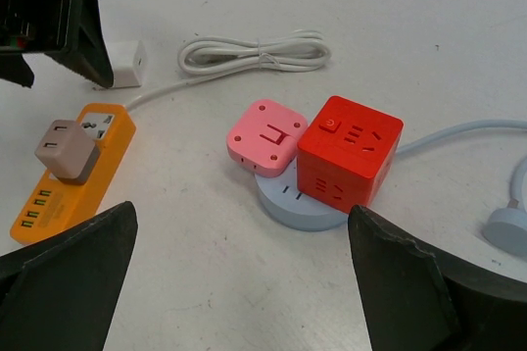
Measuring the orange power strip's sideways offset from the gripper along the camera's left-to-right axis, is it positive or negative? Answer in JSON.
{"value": "negative"}
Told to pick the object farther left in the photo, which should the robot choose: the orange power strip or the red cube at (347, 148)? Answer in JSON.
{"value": "the orange power strip"}
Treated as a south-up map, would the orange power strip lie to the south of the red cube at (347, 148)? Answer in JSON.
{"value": "no"}
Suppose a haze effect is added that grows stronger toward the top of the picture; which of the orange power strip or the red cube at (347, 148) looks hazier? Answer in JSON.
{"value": "the red cube"}
